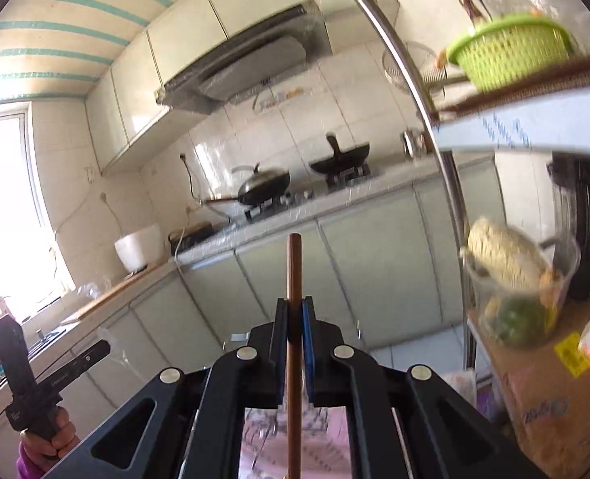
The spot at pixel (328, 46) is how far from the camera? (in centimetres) 106.8 centimetres
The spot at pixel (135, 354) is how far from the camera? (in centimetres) 79.4 centimetres
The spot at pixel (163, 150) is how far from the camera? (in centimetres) 161.9 centimetres
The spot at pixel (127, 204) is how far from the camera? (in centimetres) 154.5 centimetres
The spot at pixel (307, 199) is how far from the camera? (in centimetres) 103.4 centimetres
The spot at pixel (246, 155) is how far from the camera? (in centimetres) 150.2 centimetres
